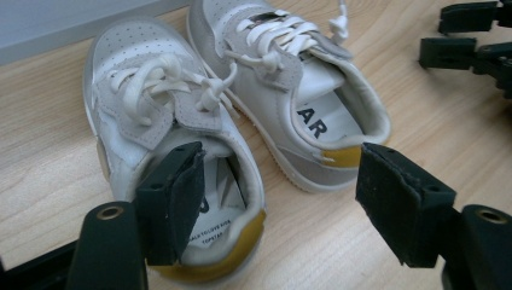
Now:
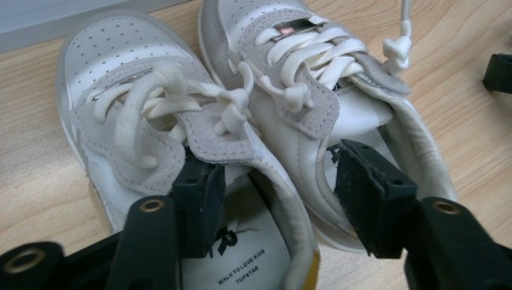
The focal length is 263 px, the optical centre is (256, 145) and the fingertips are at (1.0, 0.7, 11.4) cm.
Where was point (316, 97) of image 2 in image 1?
[285, 61]
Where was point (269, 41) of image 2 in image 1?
[247, 28]
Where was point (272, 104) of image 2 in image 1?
[253, 72]
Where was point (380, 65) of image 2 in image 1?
[329, 40]
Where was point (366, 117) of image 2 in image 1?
[324, 81]
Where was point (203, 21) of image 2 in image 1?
[191, 22]
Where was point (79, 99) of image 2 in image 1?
[100, 77]
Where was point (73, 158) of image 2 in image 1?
[91, 140]
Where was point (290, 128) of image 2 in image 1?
[268, 88]
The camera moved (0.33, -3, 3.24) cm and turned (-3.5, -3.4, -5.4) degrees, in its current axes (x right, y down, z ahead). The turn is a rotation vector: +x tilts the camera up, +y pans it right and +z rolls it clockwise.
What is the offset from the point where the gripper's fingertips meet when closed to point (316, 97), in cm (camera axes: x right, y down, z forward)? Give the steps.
In image 1: (285, 61)
Lens distortion: small
With the camera's turn undone = (285, 61) rotated by (3.5, 3.4, 5.4) degrees = (311, 46)
Disparity in y = 46 - 97 = -51 px
Pixels from centre = 46 - 145 = -99 px
Depth = (focal length * move down - pixels from centre * move ahead) / disparity = (263 * (-3) - (-99) * 3.24) / (-51) = (-789 - (-320.76)) / (-51) = -468.24 / (-51) = 9.2 cm
Right of the camera = (x - centre x) * depth / focal length = (316 - 256) * 9.2 / 263 = 2.1 cm
Down from the camera = (y - centre y) * depth / focal length = (97 - 145) * 9.2 / 263 = -1.7 cm
From the fingertips = (right, down, depth) - fingertips = (2.1, -1.7, 9.2) - (1.0, 0.7, 11.4) = (1.1, -2.4, -2.2) cm
Would closing now pinch that exact spot? no
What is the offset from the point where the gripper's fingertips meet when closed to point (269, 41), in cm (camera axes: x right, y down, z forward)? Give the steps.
In image 1: (247, 28)
Lens distortion: small
With the camera's turn undone = (247, 28) rotated by (3.5, 3.4, 5.4) degrees = (275, 8)
Disparity in y = 8 - 41 = -33 px
Pixels from centre = 8 - 145 = -137 px
Depth = (focal length * move down - pixels from centre * move ahead) / disparity = (263 * (-3) - (-137) * 3.24) / (-33) = (-789 - (-443.88)) / (-33) = -345.12 / (-33) = 10.5 cm
Right of the camera = (x - centre x) * depth / focal length = (269 - 256) * 10.5 / 263 = 0.5 cm
Down from the camera = (y - centre y) * depth / focal length = (41 - 145) * 10.5 / 263 = -4.2 cm
From the fingertips = (right, down, depth) - fingertips = (0.5, -4.2, 10.5) - (1.0, 0.7, 11.4) = (-0.5, -4.9, -0.9) cm
Would closing now pinch that exact spot? no
